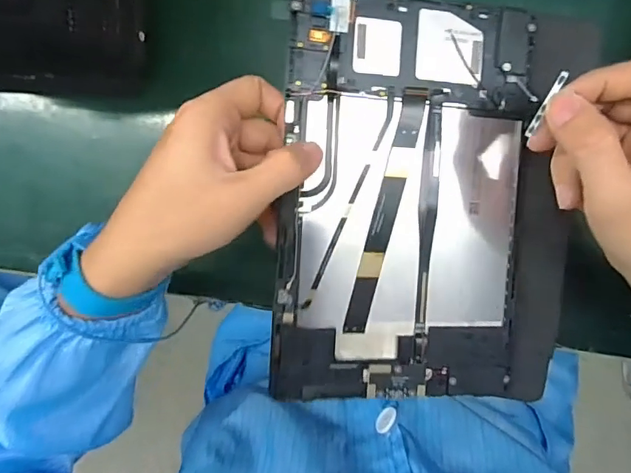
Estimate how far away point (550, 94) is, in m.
0.241
